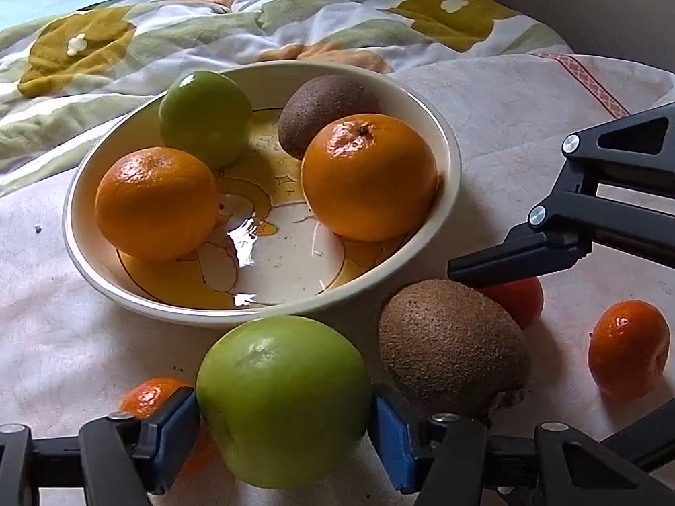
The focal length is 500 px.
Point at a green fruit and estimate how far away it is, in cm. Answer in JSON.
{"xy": [282, 388], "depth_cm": 13.4}
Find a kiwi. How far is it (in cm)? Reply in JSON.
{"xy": [450, 346], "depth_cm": 15.7}
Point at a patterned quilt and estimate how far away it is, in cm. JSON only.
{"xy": [9, 109], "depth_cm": 78.3}
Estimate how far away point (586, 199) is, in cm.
13.2
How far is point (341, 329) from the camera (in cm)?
21.0
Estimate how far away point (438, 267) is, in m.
0.23
